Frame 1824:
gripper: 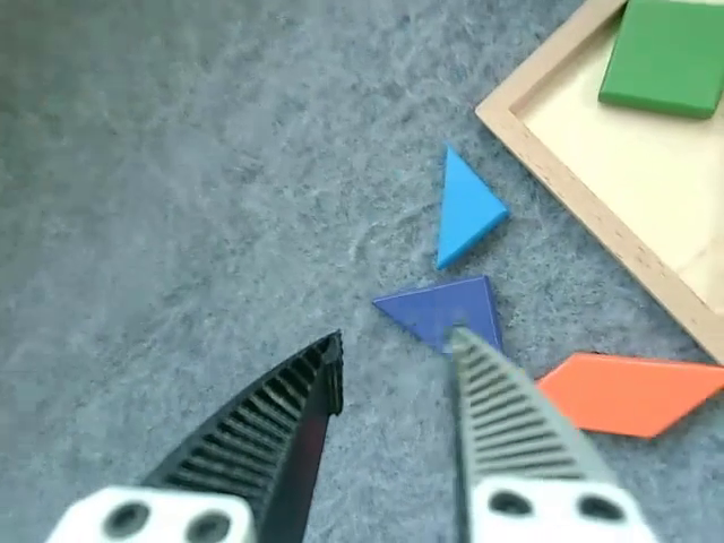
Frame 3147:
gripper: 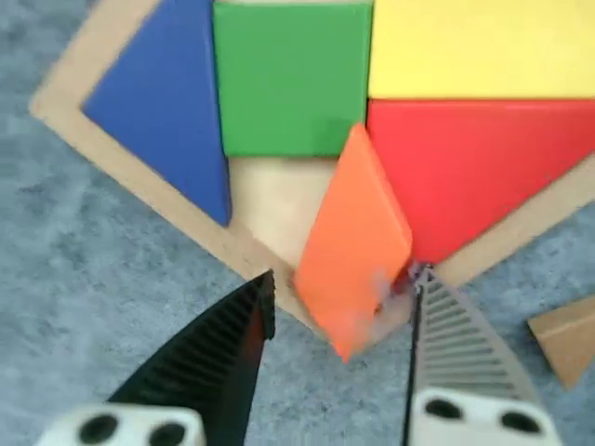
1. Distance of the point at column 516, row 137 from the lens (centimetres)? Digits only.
10.4
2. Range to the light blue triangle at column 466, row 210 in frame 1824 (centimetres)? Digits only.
19.3
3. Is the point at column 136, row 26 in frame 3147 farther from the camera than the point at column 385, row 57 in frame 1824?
No.
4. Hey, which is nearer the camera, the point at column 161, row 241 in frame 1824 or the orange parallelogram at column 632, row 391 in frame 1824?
orange parallelogram at column 632, row 391 in frame 1824
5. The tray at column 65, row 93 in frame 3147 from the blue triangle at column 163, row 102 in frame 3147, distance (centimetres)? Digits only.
2.4
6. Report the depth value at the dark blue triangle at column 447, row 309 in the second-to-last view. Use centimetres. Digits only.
19.4
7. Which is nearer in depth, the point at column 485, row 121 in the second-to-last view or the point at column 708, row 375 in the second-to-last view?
point at column 708, row 375 in the second-to-last view
